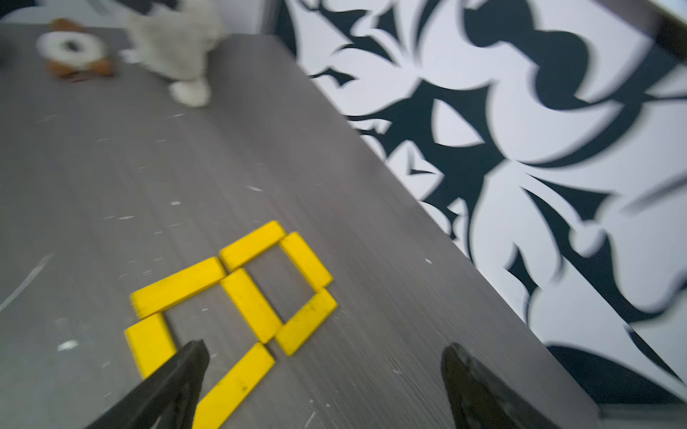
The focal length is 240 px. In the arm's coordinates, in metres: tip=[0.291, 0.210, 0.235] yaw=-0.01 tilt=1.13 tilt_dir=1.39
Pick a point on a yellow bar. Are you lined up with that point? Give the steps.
Yellow bar: at (244, 376)
Going straight down, the gripper lands at: (262, 386)
Offset right in the image: about -0.022 m
Offset up in the image: about 0.008 m
Image right, in the arm's axes = (cos(yaw), sin(yaw)) = (cos(-0.01), sin(-0.01)) = (1.000, -0.010)
Image up, in the arm's axes = (-sin(yaw), cos(yaw)) = (0.010, 1.000)
Move = offset right * image right + offset up * image up = -0.022 * (1.000, -0.010) + 0.008 * (0.010, 1.000) = (-0.022, 0.008) m
Target = tip + move = (0.291, 0.210) + (-0.022, 0.008) = (0.269, 0.218) m
Distance to move = sqrt((-0.022)^2 + 0.008^2) = 0.023 m
Lined up (within 0.02 m)? 0.023 >= 0.02, so no
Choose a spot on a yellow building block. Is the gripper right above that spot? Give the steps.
Yellow building block: at (251, 302)
Going straight down, the gripper lands at: (262, 386)
Offset right in the image: about -0.030 m
Offset up in the image: about 0.079 m
Image right, in the arm's axes = (cos(yaw), sin(yaw)) = (cos(-0.01), sin(-0.01)) = (1.000, -0.010)
Image up, in the arm's axes = (-sin(yaw), cos(yaw)) = (0.010, 1.000)
Move = offset right * image right + offset up * image up = -0.030 * (1.000, -0.010) + 0.079 * (0.010, 1.000) = (-0.029, 0.079) m
Target = tip + move = (0.291, 0.210) + (-0.029, 0.079) = (0.262, 0.289) m
Distance to move = sqrt((-0.029)^2 + 0.079^2) = 0.084 m
Lined up (within 0.02 m)? 0.084 >= 0.02, so no
